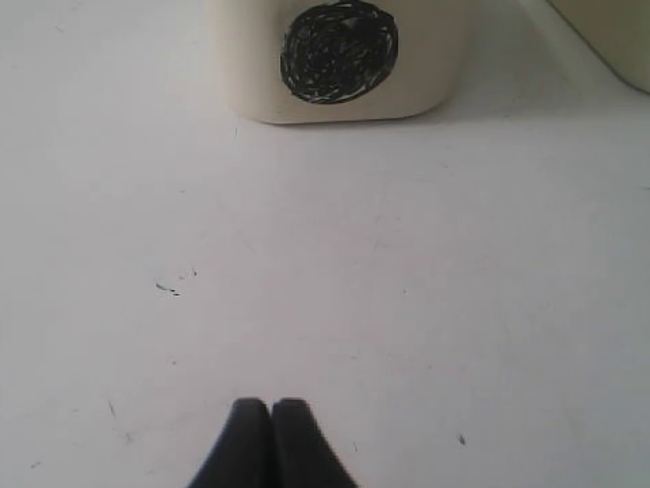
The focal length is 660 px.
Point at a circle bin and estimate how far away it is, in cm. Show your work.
Location: (344, 56)
Opposite edges: (215, 48), (467, 48)
Apparent size = 467 − 215 = 252 px
True size ≈ 15.3 cm
Distance from the camera = focal length × true size ÷ apparent size = 660 × 15.3 ÷ 252 = 40.1 cm
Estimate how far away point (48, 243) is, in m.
0.352
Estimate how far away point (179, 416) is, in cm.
26.9
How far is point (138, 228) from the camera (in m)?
0.359
